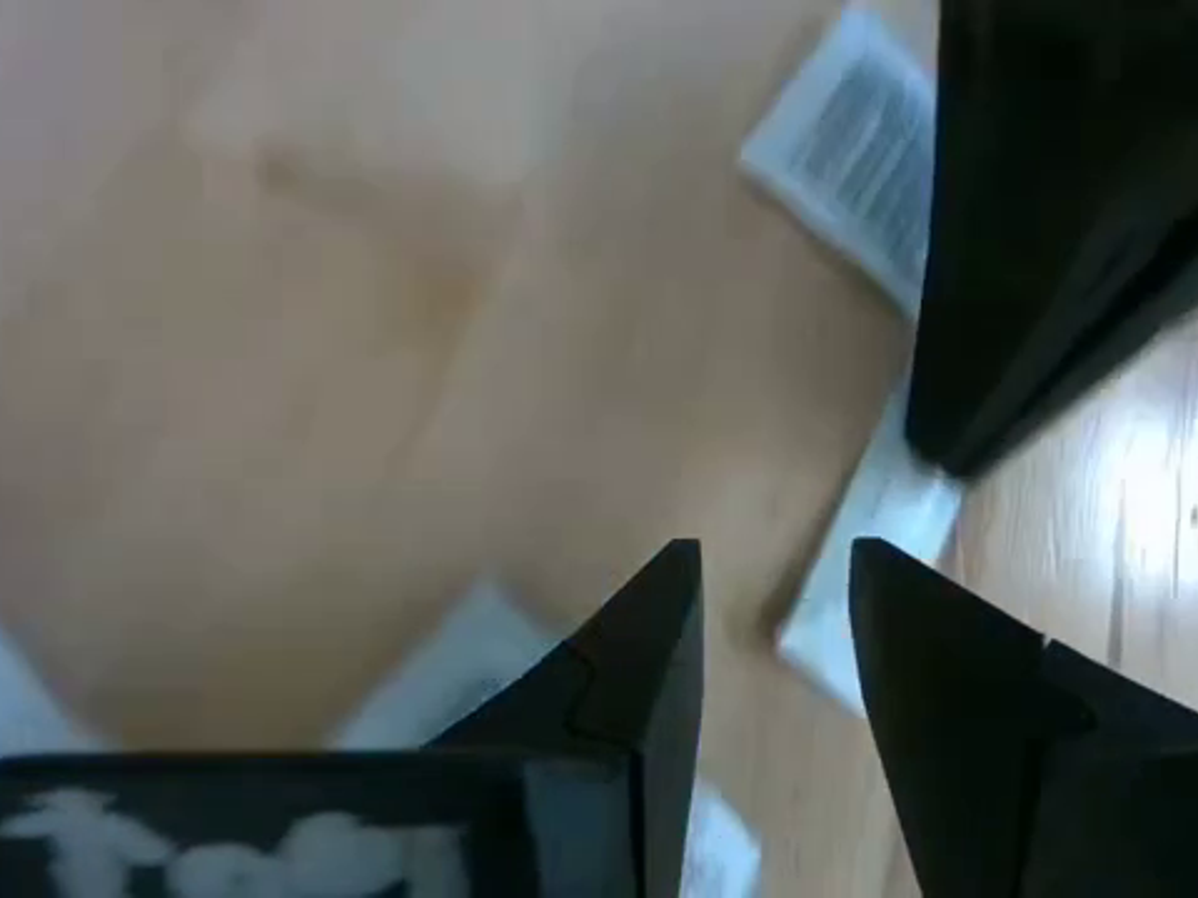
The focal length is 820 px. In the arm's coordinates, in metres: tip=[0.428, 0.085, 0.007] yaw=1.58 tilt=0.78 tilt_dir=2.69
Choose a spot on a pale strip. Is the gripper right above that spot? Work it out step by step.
Pale strip: pixel (827, 614)
Going straight down, the gripper lands at: (749, 599)
Gap right in the picture ≈ 0.014 m
Gap up in the picture ≈ -0.001 m
Picture right, in the arm's axes = (cos(yaw), sin(yaw)) = (cos(1.58), sin(1.58)) = (-0.009, 1.000)
Picture up, in the arm's axes = (-sin(yaw), cos(yaw)) = (-1.000, -0.009)
Move = gap right × picture right + gap up × picture up = 0.014 × (-0.009, 1.000) + (-0.001) × (-1.000, -0.009) = (0.001, 0.014) m
New position = tip + move = (0.428, 0.085) + (0.001, 0.014) = (0.429, 0.099) m
Length of the move = √(0.001² + 0.014²) = 0.014 m
Lined up (within 0.02 m)? 0.014 < 0.02, so yes
